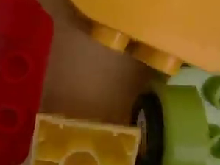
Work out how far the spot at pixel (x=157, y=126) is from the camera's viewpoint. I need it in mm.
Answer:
87 millimeters
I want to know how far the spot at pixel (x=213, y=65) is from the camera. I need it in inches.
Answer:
3.2 inches
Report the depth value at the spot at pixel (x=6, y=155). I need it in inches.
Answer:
3.4 inches
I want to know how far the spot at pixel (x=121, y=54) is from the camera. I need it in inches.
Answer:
4.3 inches
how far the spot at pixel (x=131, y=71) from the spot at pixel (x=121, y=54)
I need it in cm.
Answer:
0.8 centimeters
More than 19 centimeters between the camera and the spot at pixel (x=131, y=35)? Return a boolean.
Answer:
false
